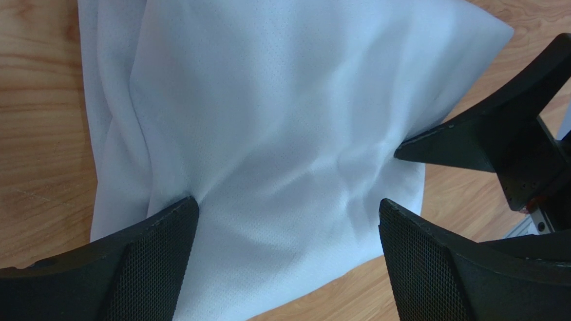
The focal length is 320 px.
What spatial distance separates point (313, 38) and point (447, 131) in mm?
131

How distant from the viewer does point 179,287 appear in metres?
0.125

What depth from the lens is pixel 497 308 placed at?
0.208 feet

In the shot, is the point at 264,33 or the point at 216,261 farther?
the point at 216,261

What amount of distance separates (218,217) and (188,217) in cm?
2.0

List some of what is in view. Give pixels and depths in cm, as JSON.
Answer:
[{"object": "shirt", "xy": [287, 112], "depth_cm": 15.4}]

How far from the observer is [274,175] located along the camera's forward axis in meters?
0.164

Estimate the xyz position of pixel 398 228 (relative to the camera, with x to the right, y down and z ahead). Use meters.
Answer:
(0.043, 0.026, 0.120)

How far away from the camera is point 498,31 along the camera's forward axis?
0.675ft

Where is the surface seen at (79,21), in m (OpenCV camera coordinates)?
(-0.070, -0.047, 0.108)

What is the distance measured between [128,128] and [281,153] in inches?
2.81

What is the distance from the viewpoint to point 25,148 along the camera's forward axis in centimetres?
11.2

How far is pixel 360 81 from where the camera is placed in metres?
0.173

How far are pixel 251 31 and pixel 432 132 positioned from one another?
156mm

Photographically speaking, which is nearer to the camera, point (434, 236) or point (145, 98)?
point (434, 236)

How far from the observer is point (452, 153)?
0.232 metres

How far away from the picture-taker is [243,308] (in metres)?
0.165

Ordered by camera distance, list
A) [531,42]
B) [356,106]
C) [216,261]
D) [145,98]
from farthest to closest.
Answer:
[531,42]
[356,106]
[216,261]
[145,98]
